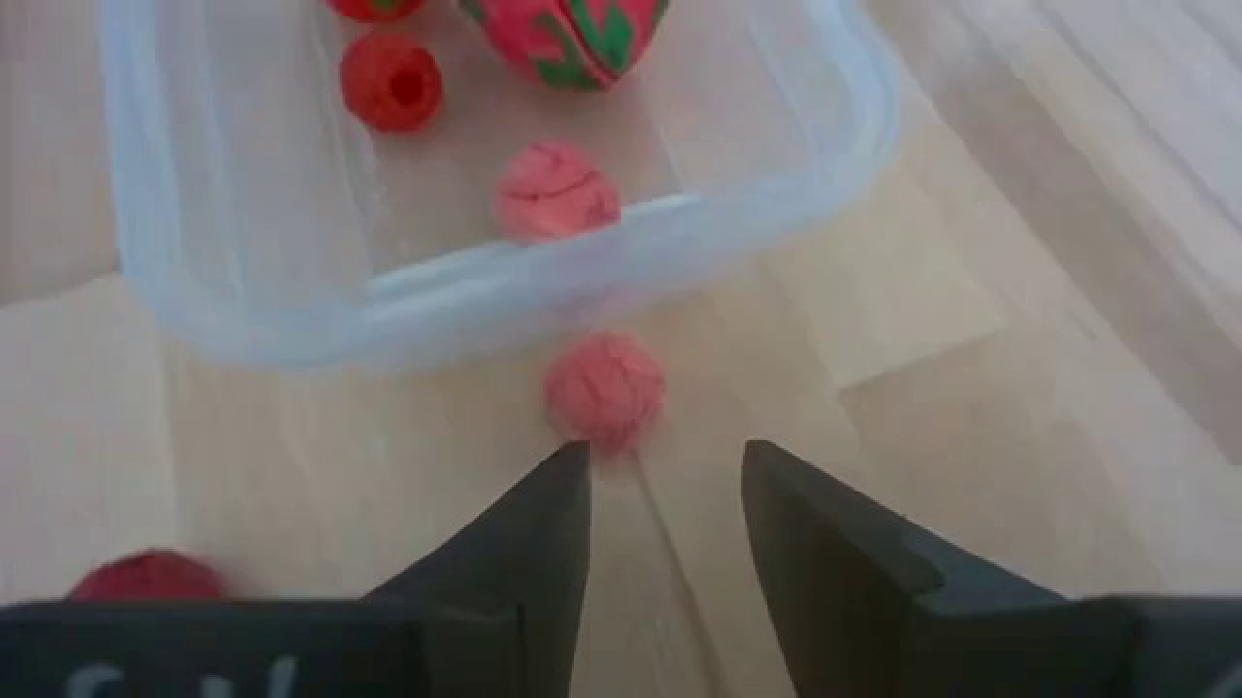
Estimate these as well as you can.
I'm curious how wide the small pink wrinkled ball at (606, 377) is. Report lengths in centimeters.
2.2

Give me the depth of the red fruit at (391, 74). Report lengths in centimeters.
14.4

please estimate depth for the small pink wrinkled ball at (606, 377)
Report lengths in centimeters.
12.1

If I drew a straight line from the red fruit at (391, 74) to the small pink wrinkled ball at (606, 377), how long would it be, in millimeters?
88

